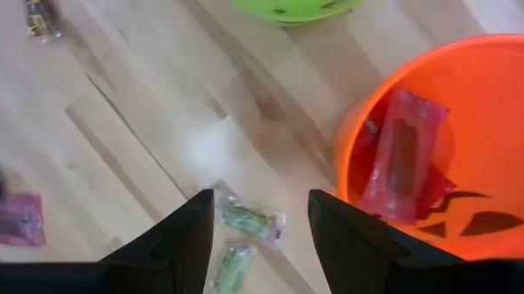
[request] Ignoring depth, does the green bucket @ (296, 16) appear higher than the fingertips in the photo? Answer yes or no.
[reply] yes
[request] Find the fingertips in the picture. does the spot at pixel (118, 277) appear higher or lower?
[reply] lower
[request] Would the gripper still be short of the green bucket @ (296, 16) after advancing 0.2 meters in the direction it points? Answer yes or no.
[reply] no
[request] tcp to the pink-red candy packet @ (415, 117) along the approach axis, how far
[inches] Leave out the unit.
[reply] 5.7
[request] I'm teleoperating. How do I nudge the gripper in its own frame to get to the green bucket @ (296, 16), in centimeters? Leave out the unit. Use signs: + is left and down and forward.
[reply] (-2.5, -7.7, 11.0)
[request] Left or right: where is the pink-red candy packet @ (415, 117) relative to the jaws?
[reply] right
